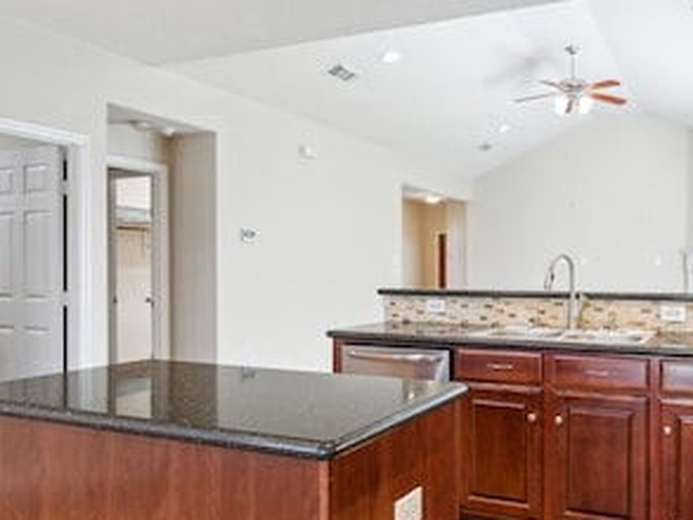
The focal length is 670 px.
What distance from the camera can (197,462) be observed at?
1382mm

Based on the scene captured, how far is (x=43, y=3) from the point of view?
3.90 m

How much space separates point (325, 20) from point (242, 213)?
221cm

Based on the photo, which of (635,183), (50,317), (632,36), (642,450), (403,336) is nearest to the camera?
(642,450)

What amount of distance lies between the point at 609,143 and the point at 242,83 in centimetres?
561

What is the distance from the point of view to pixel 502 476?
2802 millimetres

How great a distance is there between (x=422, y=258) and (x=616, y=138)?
14.7ft

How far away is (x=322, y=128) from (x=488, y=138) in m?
2.63

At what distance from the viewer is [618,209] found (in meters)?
8.82

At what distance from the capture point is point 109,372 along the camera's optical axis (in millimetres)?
2037

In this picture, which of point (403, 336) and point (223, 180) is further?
point (223, 180)

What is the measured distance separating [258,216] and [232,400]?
4393 mm

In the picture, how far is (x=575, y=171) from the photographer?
912 centimetres

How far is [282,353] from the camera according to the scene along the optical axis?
611 centimetres

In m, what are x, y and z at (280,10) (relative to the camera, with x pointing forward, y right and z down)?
(3.79, -0.32, -1.35)

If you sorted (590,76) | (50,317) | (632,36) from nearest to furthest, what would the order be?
(50,317), (632,36), (590,76)

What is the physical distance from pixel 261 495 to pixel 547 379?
5.58 ft

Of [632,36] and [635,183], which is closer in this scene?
[632,36]

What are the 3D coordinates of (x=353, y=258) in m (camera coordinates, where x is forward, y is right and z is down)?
(7.12, 0.13, -0.01)

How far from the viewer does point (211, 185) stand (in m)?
5.51

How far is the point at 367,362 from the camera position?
319 centimetres

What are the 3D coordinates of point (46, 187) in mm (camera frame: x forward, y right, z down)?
(4610, -1813, -442)

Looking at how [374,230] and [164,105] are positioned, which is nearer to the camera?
[164,105]
